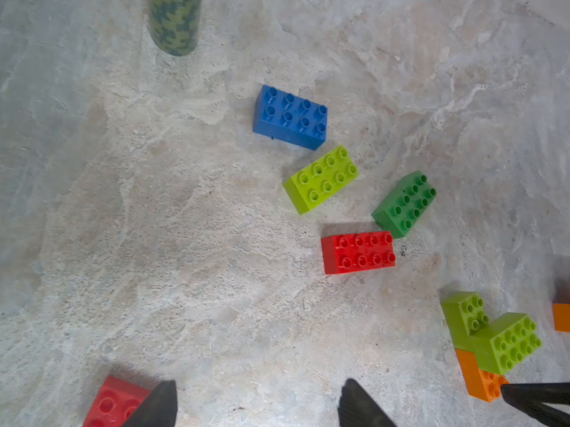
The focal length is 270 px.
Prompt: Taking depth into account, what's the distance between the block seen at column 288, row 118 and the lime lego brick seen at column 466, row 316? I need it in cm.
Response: 24.5

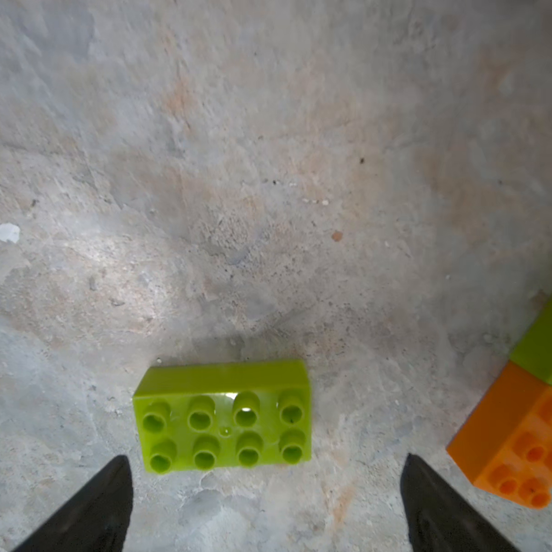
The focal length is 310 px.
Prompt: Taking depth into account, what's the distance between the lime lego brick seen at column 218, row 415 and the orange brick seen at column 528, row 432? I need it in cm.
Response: 12.0

